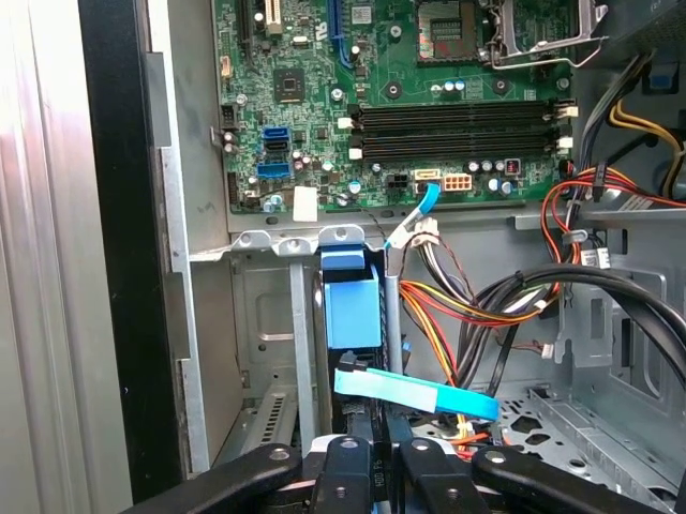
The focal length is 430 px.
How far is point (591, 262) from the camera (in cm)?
27.4
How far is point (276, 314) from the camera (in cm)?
32.2
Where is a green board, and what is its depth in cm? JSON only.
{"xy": [384, 27], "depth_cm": 29.0}
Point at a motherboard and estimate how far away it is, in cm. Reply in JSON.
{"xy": [362, 102], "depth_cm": 29.4}
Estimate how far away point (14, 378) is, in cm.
32.2
